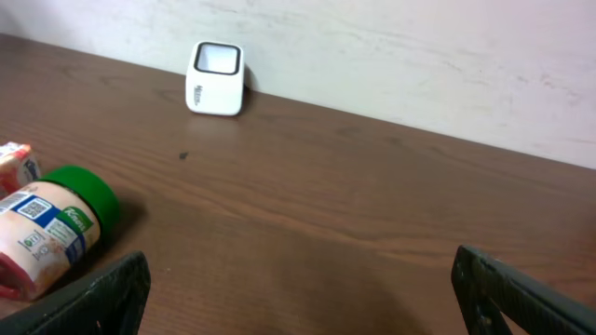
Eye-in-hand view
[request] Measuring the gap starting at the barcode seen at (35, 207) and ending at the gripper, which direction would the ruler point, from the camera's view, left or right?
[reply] right
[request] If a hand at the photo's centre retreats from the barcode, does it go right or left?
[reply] right
